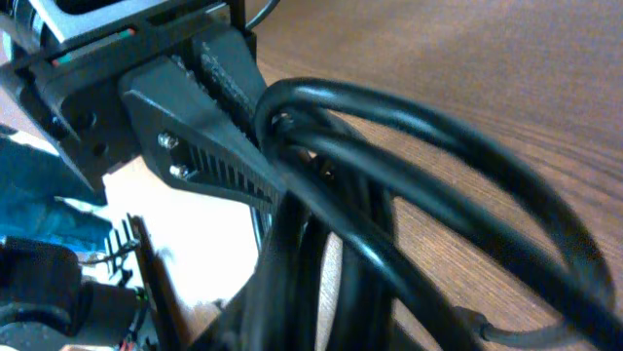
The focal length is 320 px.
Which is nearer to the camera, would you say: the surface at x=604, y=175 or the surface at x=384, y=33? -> That's the surface at x=604, y=175.
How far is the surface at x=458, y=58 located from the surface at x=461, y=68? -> Best guess: 1.5 centimetres.
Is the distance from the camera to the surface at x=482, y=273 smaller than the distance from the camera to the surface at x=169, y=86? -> no
